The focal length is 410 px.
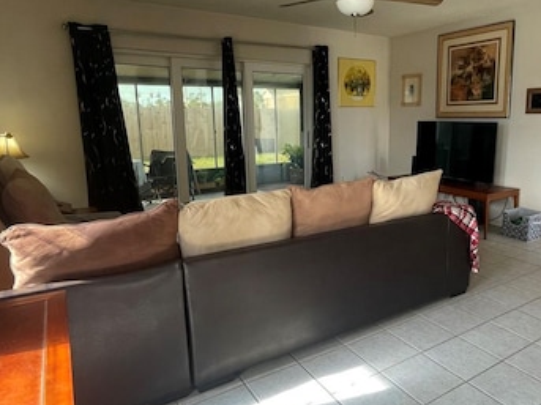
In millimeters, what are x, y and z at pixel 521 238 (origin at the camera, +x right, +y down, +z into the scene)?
(2547, 365, 3744)

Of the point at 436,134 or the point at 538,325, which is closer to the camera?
the point at 538,325

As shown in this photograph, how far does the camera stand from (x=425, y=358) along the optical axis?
209 centimetres

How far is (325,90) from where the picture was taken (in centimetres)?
516

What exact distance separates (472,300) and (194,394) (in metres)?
1.85

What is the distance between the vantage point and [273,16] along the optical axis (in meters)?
4.64

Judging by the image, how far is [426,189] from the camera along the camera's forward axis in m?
2.44

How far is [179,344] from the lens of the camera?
1.90 metres

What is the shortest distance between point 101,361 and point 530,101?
13.7 ft

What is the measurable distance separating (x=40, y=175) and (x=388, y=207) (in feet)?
11.2

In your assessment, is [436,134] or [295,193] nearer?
[295,193]

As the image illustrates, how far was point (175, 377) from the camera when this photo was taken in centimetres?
193

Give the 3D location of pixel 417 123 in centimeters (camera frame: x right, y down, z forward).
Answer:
(197, -105, 508)

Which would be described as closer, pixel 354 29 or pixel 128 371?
pixel 128 371

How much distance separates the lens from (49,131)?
4211 millimetres

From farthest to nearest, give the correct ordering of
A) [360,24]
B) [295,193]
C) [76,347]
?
[360,24]
[295,193]
[76,347]

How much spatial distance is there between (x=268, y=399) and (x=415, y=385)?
70 centimetres

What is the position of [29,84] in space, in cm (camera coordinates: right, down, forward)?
(-209, -108, 408)

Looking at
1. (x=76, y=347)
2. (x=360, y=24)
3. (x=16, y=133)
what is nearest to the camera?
(x=76, y=347)

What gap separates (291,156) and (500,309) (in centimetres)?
345

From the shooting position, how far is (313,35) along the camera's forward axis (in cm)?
509

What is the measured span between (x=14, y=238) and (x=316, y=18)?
4.05 metres

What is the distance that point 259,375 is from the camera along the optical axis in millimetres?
2126
